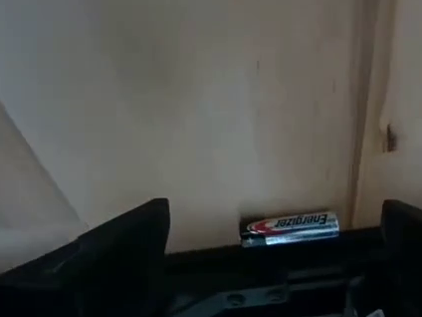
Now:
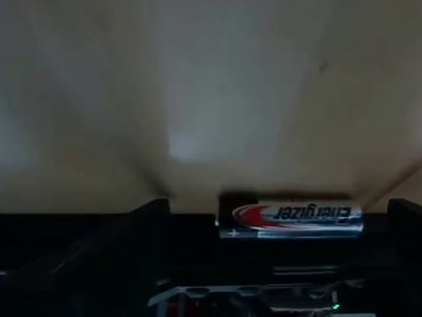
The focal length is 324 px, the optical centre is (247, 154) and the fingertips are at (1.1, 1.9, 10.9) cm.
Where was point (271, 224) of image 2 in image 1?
[274, 231]
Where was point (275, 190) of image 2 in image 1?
[276, 213]
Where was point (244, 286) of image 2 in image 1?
[270, 289]
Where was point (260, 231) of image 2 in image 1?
[266, 237]
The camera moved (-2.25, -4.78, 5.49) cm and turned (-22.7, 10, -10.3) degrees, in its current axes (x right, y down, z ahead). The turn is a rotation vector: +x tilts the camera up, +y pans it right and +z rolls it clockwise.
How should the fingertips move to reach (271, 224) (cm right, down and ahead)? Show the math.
Match in image 1: (274, 231)
Lens distortion: small
Without the rotation = (274, 231) rotated by (22.7, -10, 10.3) degrees = (214, 100)
Parallax in y = 100 - 224 = -124 px
Pixels from centre = 100 - 154 = -54 px
Depth = (focal length · move down - pixels from centre · move ahead) / parallax = (324 · (-4.78) - (-54) · 5.49) / (-124) = (-1548.72 - (-296.46)) / (-124) = -1252.26 / (-124) = 10.1 cm
Right of the camera = (x - centre x) · depth / focal length = (271 - 247) · 10.1 / 324 = 0.7 cm
Down from the camera = (y - centre y) · depth / focal length = (224 - 154) · 10.1 / 324 = 2.2 cm
Offset = (right, down, depth) - fingertips = (0.7, 2.2, 10.1) - (1.1, 1.9, 10.9) = (-0.4, 0.3, -0.8) cm
Between the fingers? yes
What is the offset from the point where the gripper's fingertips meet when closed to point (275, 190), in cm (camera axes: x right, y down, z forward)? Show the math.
Match in image 1: (276, 213)
Lens distortion: small
Without the rotation = (276, 213) rotated by (22.7, -10, 10.3) degrees = (220, 82)
Parallax in y = 82 - 190 = -108 px
Pixels from centre = 82 - 154 = -72 px
Depth = (focal length · move down - pixels from centre · move ahead) / parallax = (324 · (-4.78) - (-72) · 5.49) / (-108) = (-1548.72 - (-395.28)) / (-108) = -1153.44 / (-108) = 10.7 cm
Right of the camera = (x - centre x) · depth / focal length = (275 - 247) · 10.7 / 324 = 0.9 cm
Down from the camera = (y - centre y) · depth / focal length = (190 - 154) · 10.7 / 324 = 1.2 cm
Offset = (right, down, depth) - fingertips = (0.9, 1.2, 10.7) - (1.1, 1.9, 10.9) = (-0.2, -0.7, -0.2) cm
Between the fingers? yes
